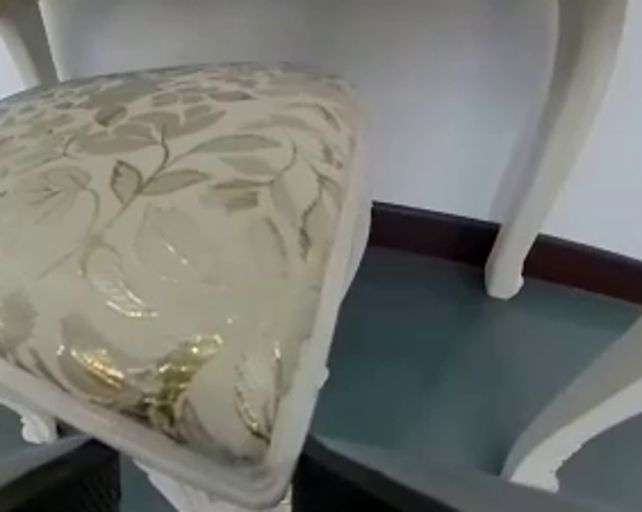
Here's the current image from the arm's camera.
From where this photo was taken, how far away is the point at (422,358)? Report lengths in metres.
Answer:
0.563 metres
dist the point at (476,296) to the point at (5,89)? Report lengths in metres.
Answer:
1.229 metres
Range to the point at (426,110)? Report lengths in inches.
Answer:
22.1 inches
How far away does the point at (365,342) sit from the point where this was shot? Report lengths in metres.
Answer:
0.578 metres
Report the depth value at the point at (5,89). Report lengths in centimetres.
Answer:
60.7 centimetres
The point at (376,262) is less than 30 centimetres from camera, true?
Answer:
No
